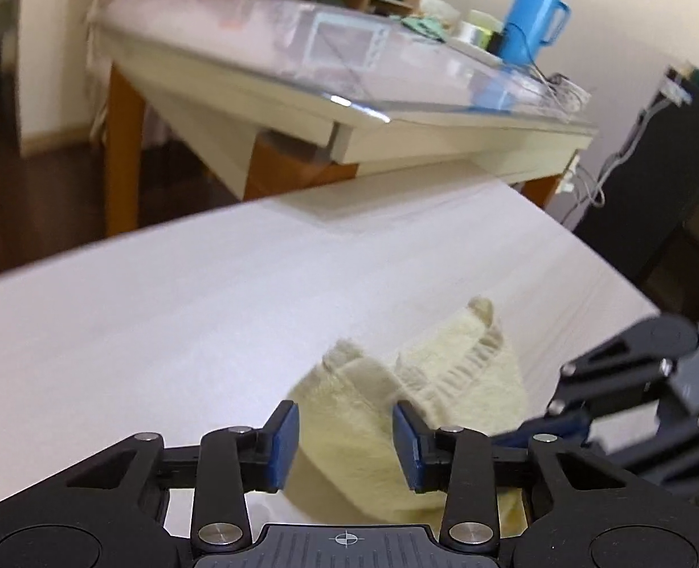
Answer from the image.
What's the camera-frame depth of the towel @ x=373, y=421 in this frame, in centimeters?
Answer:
18.1 centimeters
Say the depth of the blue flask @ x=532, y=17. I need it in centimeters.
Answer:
92.5 centimeters
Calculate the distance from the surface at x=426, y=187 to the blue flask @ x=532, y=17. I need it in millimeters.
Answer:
868 millimeters
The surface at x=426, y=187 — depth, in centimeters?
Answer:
48.4 centimeters
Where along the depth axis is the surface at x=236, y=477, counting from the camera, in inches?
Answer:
3.0 inches
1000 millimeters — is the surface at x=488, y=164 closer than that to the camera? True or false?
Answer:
true
